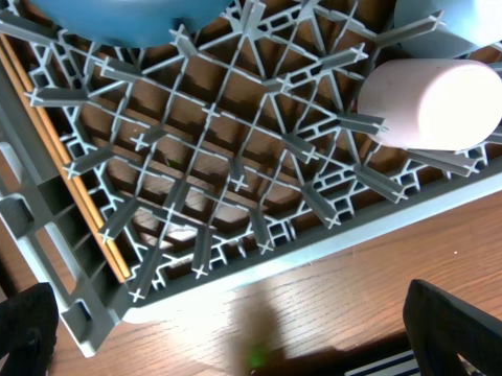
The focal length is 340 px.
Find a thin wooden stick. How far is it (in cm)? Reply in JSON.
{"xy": [39, 116], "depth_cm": 29.1}
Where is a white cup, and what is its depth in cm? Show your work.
Position in the image: (436, 97)
Opposite edges: (431, 60), (431, 148)
Apparent size = 148 - 60 = 88 px
True size ≈ 6.0 cm
Distance = focal length × true size / apparent size = 340 × 6.0 / 88 = 23.2 cm
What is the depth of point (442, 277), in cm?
37.0
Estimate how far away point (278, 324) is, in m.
0.378
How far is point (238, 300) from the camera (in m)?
0.369
